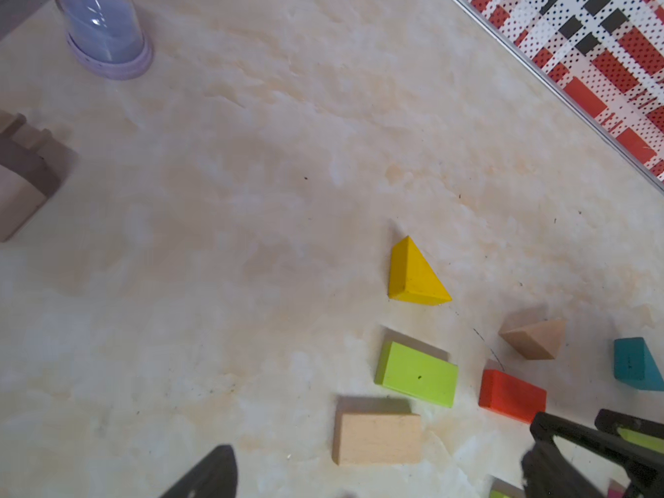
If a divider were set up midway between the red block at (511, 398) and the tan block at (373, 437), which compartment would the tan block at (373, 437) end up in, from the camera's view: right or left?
Left
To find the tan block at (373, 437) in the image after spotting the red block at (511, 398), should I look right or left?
Left
